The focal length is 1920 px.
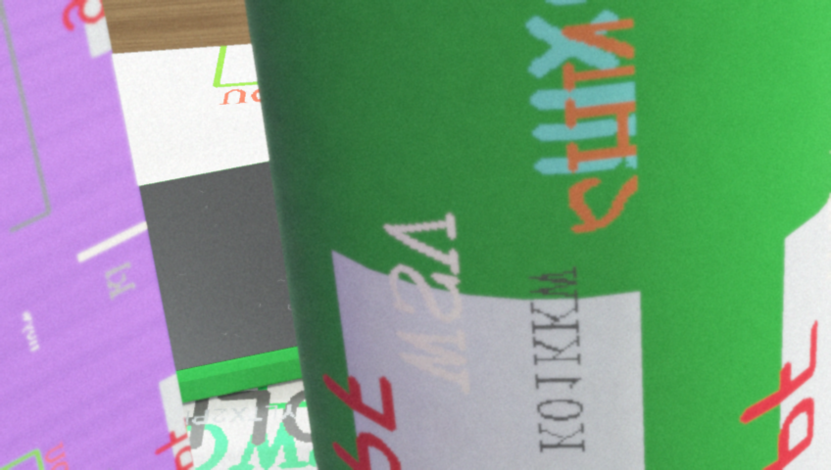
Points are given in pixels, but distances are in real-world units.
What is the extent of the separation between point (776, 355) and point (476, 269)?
0.048 m

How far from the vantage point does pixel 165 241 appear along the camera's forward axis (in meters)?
0.431

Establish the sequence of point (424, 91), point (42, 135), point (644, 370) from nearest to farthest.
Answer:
1. point (42, 135)
2. point (424, 91)
3. point (644, 370)

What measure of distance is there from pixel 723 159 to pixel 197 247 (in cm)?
20.2

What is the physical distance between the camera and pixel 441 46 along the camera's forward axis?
0.235 meters

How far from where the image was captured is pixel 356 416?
284mm

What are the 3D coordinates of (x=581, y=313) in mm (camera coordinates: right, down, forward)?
(22, 10, 255)

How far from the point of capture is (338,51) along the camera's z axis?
24.5 centimetres

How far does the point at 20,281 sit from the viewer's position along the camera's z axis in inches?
8.85

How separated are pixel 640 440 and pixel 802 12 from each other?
64 millimetres

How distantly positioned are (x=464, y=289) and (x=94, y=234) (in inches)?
2.07

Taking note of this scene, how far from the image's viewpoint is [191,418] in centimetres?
39.1

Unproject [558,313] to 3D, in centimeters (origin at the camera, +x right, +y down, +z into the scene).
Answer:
(1.9, 1.0, 25.5)

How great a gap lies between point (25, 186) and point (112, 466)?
0.044 m

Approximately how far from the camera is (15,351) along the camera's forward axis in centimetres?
22.8

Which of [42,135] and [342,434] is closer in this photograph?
[42,135]

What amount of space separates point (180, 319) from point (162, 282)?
1.5 centimetres

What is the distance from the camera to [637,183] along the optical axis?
244 mm

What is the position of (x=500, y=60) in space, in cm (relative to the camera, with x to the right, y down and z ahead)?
(1.0, -2.1, 23.4)

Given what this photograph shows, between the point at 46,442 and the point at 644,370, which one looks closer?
the point at 46,442

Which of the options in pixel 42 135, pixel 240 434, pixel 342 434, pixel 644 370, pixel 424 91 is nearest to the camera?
pixel 42 135

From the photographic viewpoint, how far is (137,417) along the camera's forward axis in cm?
24.6

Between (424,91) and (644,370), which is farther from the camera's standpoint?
(644,370)
